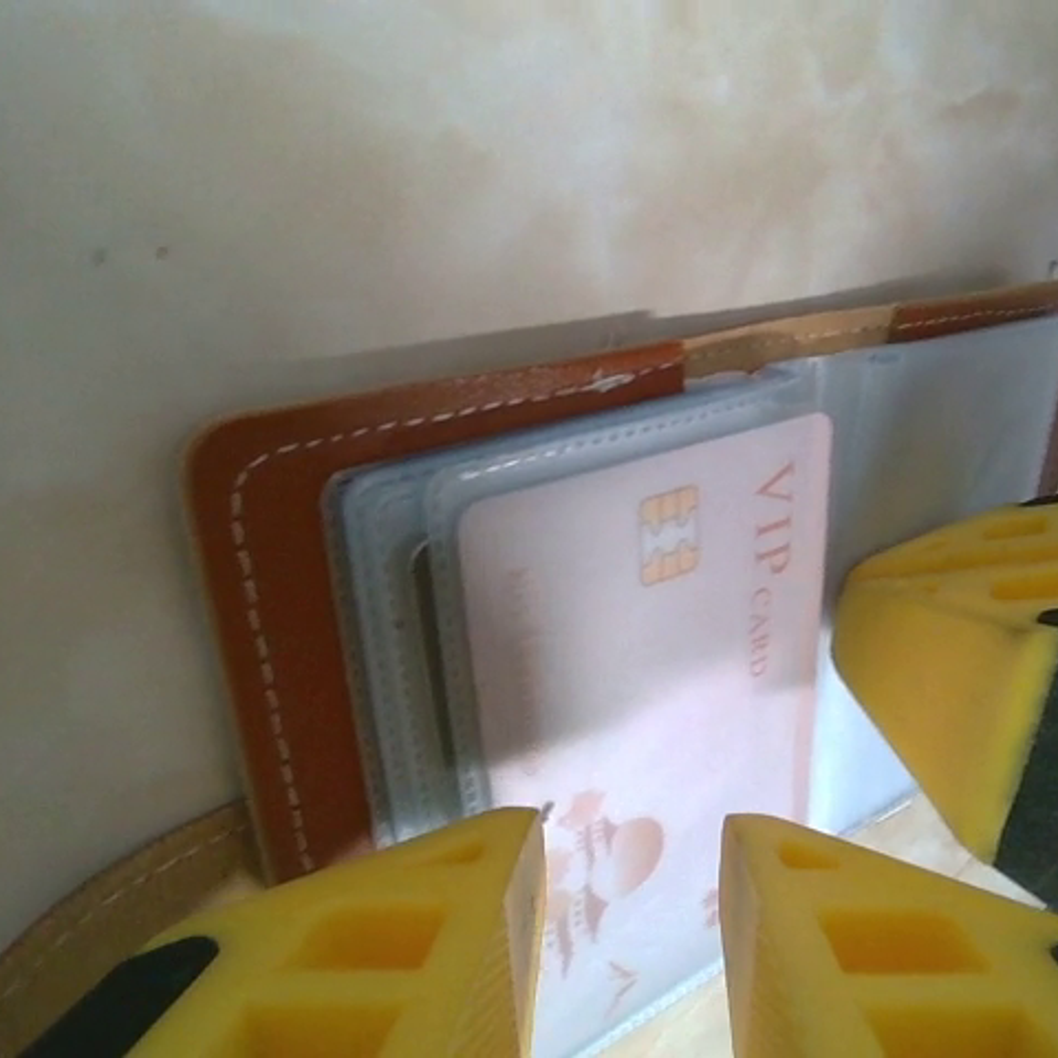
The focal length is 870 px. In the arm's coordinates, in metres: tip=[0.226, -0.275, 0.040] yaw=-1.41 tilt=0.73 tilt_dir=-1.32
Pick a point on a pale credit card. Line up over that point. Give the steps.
Pale credit card: at (644, 596)
Where the gripper would land: (546, 782)
Gap right in the picture ≈ 0.014 m
Gap up in the picture ≈ 0.020 m
Picture right, in the arm's axes = (cos(yaw), sin(yaw)) = (cos(-1.41), sin(-1.41)) = (0.160, -0.987)
Picture up, in the arm's axes = (-sin(yaw), cos(yaw)) = (0.987, 0.160)
Move = gap right × picture right + gap up × picture up = 0.014 × (0.160, -0.987) + 0.020 × (0.987, 0.160) = (0.022, -0.011) m
New position = tip + move = (0.226, -0.275) + (0.022, -0.011) = (0.248, -0.286) m
Length of the move = √(0.022² + (-0.011)²) = 0.025 m
Lined up before the move (within 0.02 m)? 0.025 ≥ 0.02, so no
